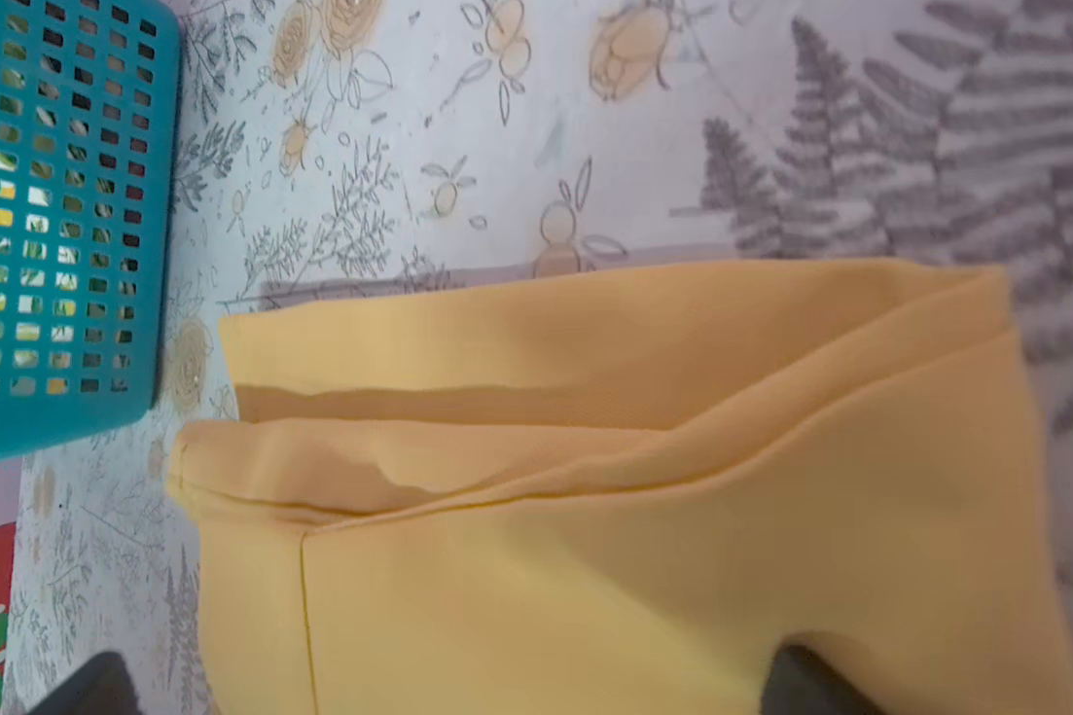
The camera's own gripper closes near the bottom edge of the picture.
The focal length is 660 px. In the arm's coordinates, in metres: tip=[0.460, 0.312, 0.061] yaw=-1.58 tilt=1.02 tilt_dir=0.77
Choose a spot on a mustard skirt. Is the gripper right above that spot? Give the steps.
Mustard skirt: at (641, 609)
Spot straight below the gripper: (594, 643)
Error right in the picture ≈ 0.011 m
Error up in the picture ≈ 0.007 m
Picture right, in the arm's axes = (cos(yaw), sin(yaw)) = (cos(-1.58), sin(-1.58)) = (-0.009, -1.000)
Picture up, in the arm's axes = (-sin(yaw), cos(yaw)) = (1.000, -0.009)
Move = error right × picture right + error up × picture up = 0.011 × (-0.009, -1.000) + 0.007 × (1.000, -0.009) = (0.007, -0.011) m
Target = tip + move = (0.460, 0.312) + (0.007, -0.011) = (0.467, 0.301) m
Length of the move = √(0.007² + (-0.011)²) = 0.013 m
Lined up (within 0.02 m)? 0.013 < 0.02, so yes
